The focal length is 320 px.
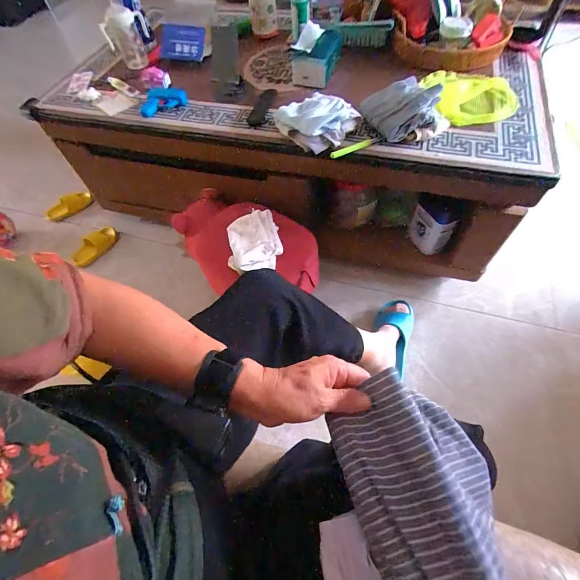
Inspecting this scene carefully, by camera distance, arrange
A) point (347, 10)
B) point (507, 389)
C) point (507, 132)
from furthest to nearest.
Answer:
1. point (347, 10)
2. point (507, 389)
3. point (507, 132)

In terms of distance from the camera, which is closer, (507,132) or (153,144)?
(507,132)

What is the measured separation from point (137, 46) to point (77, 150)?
336 mm

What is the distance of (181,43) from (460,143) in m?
0.775

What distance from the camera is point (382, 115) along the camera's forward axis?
69.1 centimetres

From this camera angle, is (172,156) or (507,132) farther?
(172,156)

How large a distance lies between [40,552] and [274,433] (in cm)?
46.4

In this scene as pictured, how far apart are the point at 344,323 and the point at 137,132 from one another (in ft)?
2.281

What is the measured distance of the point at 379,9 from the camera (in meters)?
0.889

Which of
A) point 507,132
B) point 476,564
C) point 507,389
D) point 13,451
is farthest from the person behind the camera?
point 507,389

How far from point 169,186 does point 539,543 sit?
41.52 inches

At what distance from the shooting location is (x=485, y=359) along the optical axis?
848 mm

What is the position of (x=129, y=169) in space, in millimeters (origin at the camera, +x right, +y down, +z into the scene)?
(-467, -350, 945)

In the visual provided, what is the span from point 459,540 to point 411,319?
0.652m

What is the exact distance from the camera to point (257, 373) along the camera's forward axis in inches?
12.44

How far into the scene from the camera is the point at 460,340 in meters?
0.882

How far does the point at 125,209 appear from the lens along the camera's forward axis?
1.116 metres

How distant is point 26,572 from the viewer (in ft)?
0.498

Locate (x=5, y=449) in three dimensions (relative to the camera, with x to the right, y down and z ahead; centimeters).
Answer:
(-15.4, 8.6, 17.6)

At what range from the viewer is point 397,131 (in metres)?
0.677

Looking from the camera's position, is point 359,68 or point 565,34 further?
point 565,34

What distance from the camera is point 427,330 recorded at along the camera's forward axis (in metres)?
0.894

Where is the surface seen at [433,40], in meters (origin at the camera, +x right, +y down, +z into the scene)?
(0.369, -0.641, 0.832)
